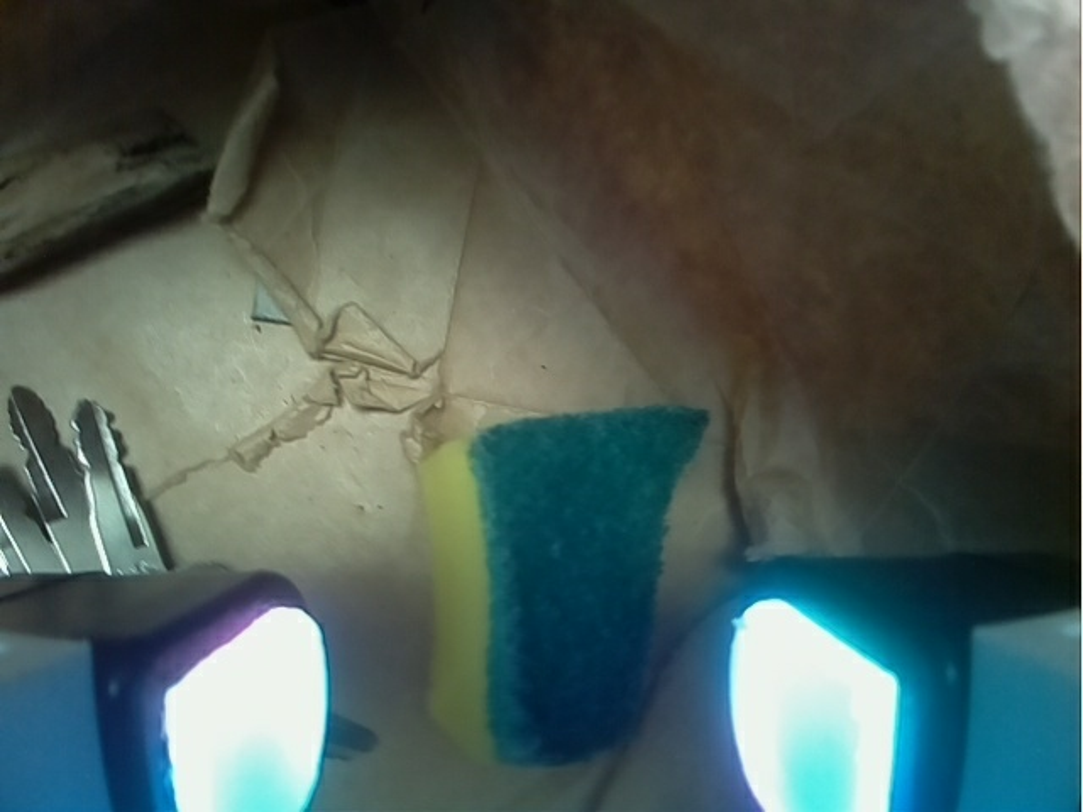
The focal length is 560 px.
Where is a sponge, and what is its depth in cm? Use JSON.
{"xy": [567, 574], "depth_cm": 8.1}
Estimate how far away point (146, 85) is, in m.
0.10
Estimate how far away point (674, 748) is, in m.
0.11
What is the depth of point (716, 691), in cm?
11.7
